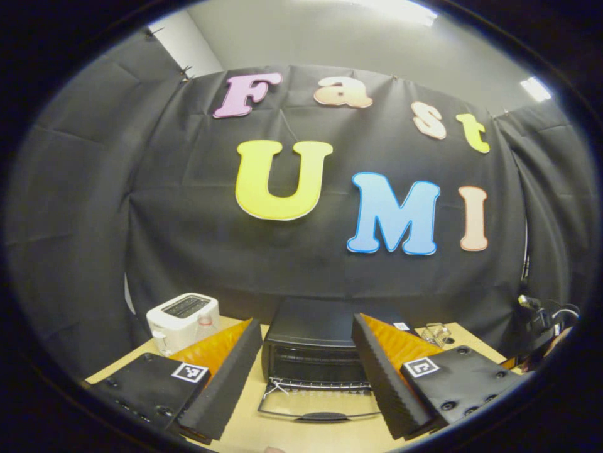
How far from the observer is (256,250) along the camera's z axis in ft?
2.248

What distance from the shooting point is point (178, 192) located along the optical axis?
2.253 ft

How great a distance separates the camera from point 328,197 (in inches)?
27.15

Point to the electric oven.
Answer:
[317,352]

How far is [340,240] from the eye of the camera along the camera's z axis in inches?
26.83

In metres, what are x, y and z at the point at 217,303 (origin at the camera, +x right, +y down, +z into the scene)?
(-0.271, 0.279, 0.560)

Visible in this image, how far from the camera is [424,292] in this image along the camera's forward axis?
0.654 m

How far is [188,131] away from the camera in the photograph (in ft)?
2.351

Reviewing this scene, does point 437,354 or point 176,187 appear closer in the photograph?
point 437,354

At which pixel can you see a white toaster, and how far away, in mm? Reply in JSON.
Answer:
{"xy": [183, 321], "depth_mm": 402}

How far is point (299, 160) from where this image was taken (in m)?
0.731

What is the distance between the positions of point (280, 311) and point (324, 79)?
3.683 feet

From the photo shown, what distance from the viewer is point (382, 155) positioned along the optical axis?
702mm

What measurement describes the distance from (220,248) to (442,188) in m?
0.931

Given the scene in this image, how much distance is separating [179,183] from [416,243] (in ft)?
3.167

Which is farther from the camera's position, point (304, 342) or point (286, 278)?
point (286, 278)

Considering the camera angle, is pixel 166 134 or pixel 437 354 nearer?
pixel 437 354

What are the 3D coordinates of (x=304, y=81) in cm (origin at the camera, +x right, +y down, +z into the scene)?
(1.8, -80.1, 73.7)

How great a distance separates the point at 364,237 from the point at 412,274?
259 millimetres
